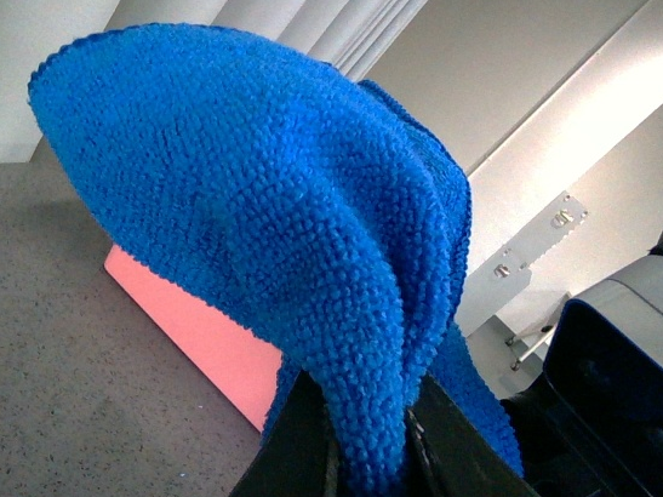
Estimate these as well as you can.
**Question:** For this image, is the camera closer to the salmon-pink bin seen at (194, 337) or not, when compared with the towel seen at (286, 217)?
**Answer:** no

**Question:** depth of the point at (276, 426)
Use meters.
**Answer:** 0.068 m

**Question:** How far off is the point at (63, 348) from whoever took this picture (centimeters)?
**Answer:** 38.7 cm

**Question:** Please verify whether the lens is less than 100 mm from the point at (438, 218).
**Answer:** yes

